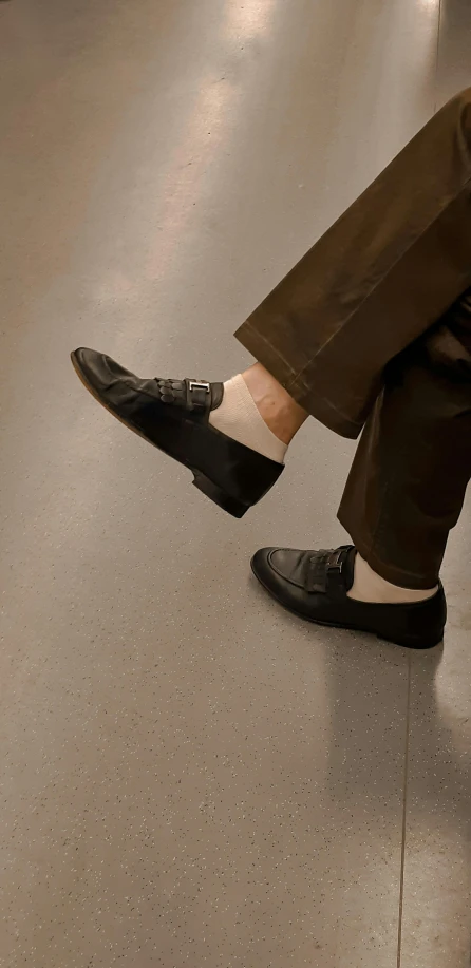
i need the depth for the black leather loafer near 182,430 1.38 meters.
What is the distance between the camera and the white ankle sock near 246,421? 1.35 meters.
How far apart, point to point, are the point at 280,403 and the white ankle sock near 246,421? 0.05 meters.
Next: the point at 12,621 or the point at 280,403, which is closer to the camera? The point at 280,403.
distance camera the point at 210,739 1.49 meters.
